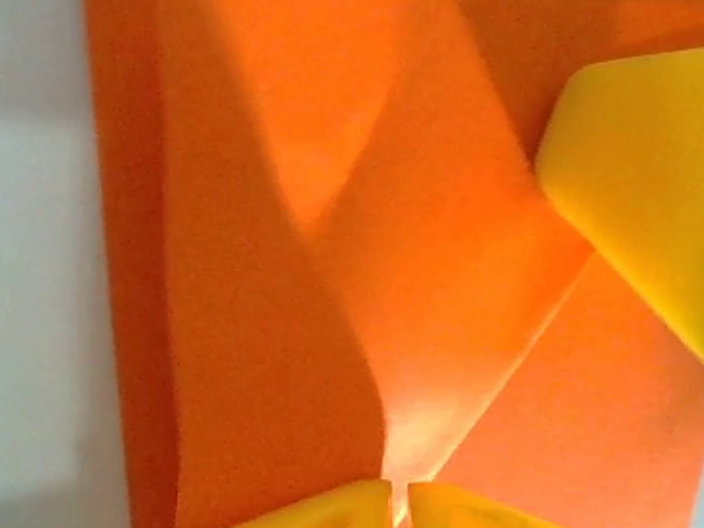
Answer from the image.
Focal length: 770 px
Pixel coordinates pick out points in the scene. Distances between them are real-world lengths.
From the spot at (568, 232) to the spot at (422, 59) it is three centimetres.
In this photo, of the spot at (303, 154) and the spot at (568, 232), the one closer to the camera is the spot at (303, 154).
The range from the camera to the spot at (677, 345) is twelve centimetres.
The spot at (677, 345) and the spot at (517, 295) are four centimetres apart.
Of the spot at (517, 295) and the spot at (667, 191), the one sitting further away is the spot at (517, 295).
